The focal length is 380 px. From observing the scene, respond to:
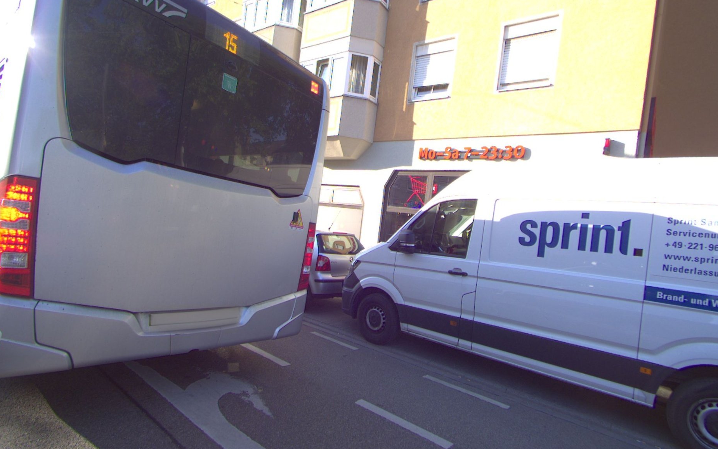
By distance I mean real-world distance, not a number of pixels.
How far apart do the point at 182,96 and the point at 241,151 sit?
1.90 ft

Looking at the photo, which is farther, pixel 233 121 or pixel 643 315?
pixel 643 315

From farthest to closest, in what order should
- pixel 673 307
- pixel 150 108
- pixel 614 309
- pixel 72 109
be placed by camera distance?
pixel 614 309 > pixel 673 307 > pixel 150 108 > pixel 72 109

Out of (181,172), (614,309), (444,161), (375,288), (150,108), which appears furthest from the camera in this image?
(444,161)

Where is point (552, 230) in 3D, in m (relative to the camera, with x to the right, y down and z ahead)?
(2.06, 0.06, 4.07)

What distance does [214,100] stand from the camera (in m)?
3.01

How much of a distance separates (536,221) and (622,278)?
37.6 inches

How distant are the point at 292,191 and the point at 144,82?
4.83ft

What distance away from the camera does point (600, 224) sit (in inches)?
150

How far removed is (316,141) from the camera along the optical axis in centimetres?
386

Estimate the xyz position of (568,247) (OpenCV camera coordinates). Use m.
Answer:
(2.16, 0.23, 3.93)

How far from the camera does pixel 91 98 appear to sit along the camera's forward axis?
7.81ft

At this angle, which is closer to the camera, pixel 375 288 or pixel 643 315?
pixel 643 315

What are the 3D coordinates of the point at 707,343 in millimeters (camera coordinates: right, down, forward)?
(2940, 970, 3192)

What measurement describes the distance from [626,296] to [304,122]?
3466mm

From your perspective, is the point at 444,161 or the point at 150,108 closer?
the point at 150,108

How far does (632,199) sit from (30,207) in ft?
15.6

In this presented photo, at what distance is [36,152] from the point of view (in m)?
2.22

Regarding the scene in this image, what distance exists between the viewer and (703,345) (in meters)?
3.22

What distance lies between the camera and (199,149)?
2946 millimetres

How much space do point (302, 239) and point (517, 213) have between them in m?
2.43

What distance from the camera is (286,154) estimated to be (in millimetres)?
3594

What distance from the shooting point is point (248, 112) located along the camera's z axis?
324 centimetres
